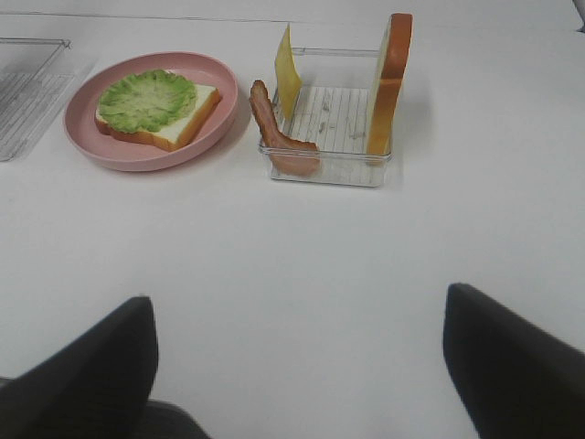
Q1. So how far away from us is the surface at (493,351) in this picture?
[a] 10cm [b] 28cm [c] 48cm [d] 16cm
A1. a

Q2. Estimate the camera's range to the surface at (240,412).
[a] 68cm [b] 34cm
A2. b

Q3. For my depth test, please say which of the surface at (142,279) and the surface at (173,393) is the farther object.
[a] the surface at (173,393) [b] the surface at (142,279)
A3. b

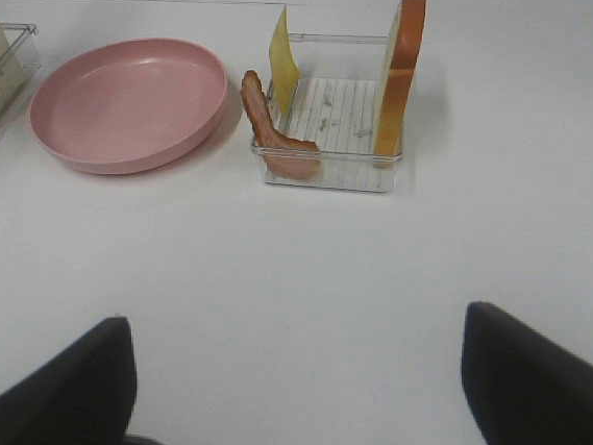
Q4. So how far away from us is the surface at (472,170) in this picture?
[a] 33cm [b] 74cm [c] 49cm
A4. c

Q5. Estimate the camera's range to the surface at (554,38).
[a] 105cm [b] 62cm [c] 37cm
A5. b

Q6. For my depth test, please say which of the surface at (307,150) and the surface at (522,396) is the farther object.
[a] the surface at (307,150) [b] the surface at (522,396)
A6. a

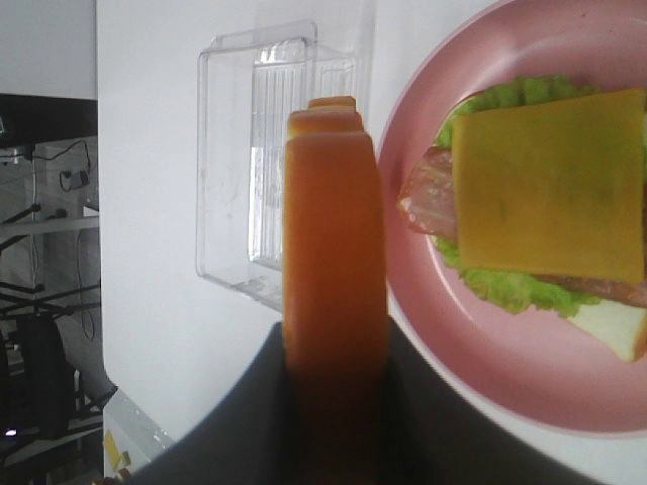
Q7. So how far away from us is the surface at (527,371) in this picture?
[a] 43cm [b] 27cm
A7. b

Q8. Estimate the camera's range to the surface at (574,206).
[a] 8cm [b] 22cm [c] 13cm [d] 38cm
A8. b

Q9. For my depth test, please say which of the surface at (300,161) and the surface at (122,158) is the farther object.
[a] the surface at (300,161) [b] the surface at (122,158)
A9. b

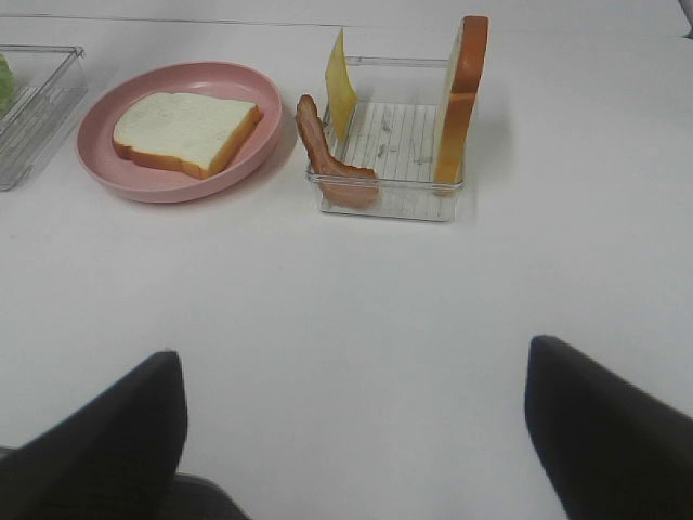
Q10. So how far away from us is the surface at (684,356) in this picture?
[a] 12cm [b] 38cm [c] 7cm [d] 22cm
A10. b

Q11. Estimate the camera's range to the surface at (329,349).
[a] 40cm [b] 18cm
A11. a

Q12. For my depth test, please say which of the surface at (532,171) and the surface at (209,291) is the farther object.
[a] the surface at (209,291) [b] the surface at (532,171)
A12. b

